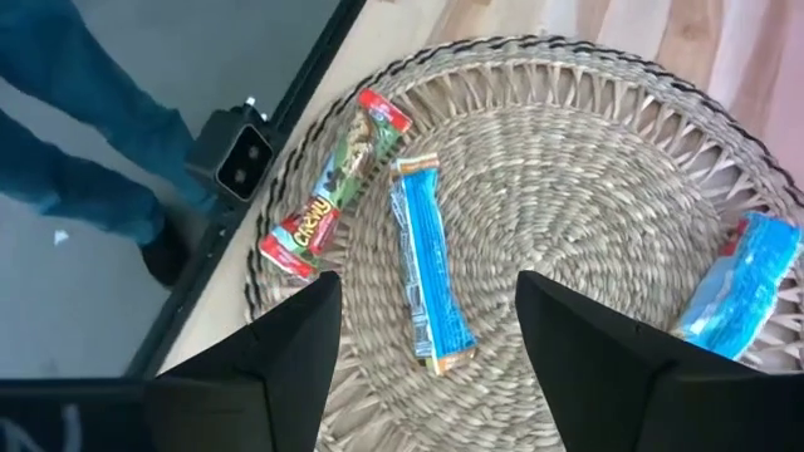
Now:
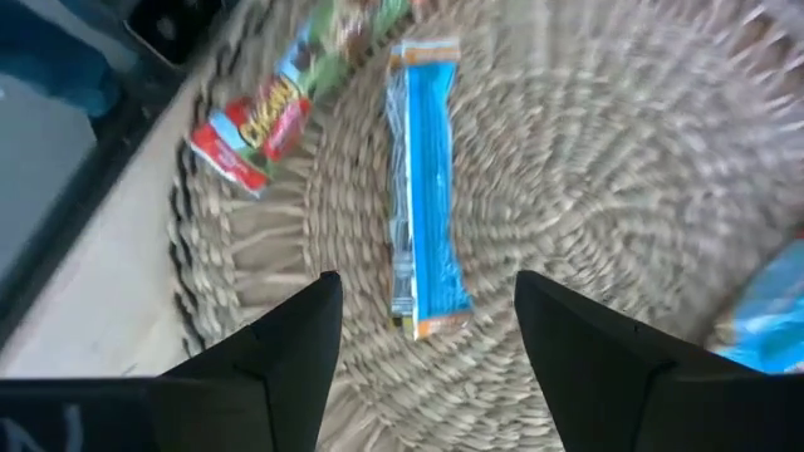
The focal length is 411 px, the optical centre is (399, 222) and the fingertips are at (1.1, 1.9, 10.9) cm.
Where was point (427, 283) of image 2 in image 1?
[438, 328]
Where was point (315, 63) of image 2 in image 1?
[340, 184]
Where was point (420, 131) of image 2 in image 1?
[417, 218]
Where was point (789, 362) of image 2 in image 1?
[731, 353]
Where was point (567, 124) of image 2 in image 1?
[526, 198]
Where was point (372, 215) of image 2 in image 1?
[392, 285]
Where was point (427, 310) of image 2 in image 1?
[442, 349]
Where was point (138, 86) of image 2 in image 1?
[218, 216]
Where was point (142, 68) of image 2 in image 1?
[220, 204]
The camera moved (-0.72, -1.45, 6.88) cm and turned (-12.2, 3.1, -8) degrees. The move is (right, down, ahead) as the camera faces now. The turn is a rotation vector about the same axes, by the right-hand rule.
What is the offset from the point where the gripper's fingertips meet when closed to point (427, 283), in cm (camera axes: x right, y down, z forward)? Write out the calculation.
Same point in image 1: (438, 328)
Lens distortion: small
Without the rotation = (438, 328) rotated by (12.2, -3.1, 8) degrees = (406, 241)
Disparity in y = 241 - 283 = -42 px
Pixels from centre = 241 - 222 = 19 px
Depth = (focal length · move down - pixels from centre · move ahead) / disparity = (411 · (-1.45) - 19 · 6.88) / (-42) = (-595.95 - 130.72) / (-42) = -726.67 / (-42) = 17.3 cm
Right of the camera = (x - centre x) · depth / focal length = (427 - 399) · 17.3 / 411 = 1.2 cm
Down from the camera = (y - centre y) · depth / focal length = (283 - 222) · 17.3 / 411 = 2.6 cm
From the fingertips = (right, down, depth) - fingertips = (1.2, 2.6, 17.3) - (1.1, 1.9, 10.9) = (0.1, 0.7, 6.4) cm
If I closed now, would that point be between the fingertips? no
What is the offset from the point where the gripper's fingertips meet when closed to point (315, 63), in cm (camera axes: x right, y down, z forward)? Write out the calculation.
Same point in image 1: (340, 184)
Lens distortion: small, but the parallax is too slight for a reliable depth
Estimated depth ≈ 17.6 cm
Right of the camera = (x - centre x) · depth / focal length = (315 - 399) · 17.6 / 411 = -3.6 cm
Down from the camera = (y - centre y) · depth / focal length = (63 - 222) · 17.6 / 411 = -6.8 cm
From the fingertips = (right, down, depth) - fingertips = (-3.6, -6.8, 17.6) - (1.1, 1.9, 10.9) = (-4.7, -8.7, 6.7) cm
If I closed now, would that point be between the fingertips? no
